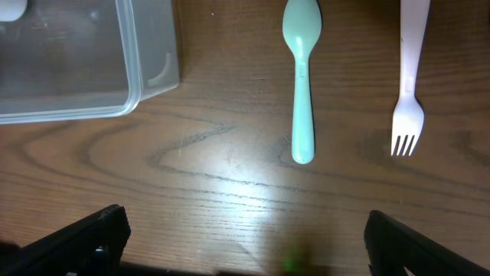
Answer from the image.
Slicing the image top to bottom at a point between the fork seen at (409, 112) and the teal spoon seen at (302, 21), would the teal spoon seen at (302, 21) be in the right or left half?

Left

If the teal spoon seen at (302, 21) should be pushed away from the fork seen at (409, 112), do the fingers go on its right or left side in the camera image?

Right

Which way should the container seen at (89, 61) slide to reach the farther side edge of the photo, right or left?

Right

